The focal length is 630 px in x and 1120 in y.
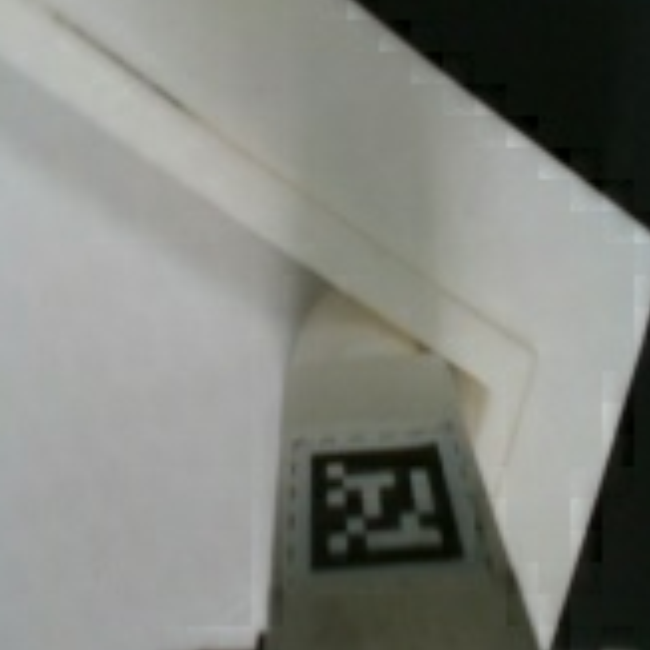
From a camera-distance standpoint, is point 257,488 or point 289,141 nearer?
point 289,141

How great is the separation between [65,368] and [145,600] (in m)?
0.037

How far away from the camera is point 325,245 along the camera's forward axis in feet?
0.389

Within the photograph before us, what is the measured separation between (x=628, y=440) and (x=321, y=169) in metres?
0.097

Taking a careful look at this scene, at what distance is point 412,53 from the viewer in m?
0.114

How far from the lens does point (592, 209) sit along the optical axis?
0.122 m

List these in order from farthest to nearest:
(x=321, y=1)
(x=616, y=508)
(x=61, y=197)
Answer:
(x=616, y=508)
(x=61, y=197)
(x=321, y=1)

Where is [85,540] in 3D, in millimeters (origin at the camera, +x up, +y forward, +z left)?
(-29, 153, 57)

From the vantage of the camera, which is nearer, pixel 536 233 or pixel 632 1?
pixel 536 233

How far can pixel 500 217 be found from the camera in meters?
0.120

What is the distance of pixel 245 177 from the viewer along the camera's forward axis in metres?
0.115

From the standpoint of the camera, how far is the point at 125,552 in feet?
0.505

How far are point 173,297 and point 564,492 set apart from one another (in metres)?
0.089

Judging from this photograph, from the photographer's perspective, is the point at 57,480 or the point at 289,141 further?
the point at 57,480

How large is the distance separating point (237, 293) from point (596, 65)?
0.087 m

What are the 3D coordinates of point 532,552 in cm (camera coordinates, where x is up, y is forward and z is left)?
(-2.7, 13.2, -4.4)

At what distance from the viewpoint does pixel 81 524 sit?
0.152 metres

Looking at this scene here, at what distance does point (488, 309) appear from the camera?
4.84 inches

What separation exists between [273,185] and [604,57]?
8.1 centimetres

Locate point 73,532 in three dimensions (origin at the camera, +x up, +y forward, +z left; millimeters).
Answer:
(-28, 152, 60)

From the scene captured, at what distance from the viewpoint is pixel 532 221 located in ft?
0.396

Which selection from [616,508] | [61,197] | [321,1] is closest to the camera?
[321,1]
